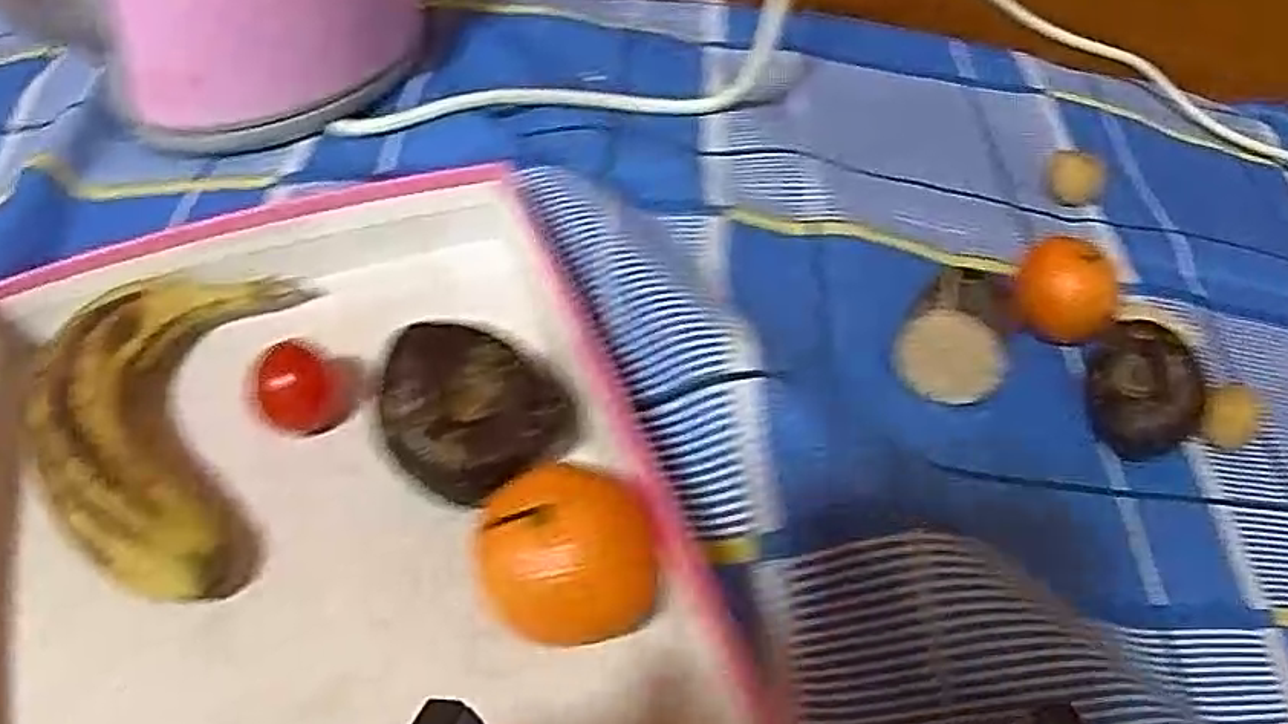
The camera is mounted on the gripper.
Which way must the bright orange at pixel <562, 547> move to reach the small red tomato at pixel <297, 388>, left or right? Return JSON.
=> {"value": "left"}
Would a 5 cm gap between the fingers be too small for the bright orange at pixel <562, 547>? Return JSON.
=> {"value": false}
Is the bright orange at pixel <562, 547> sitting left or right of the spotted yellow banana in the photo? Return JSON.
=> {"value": "right"}
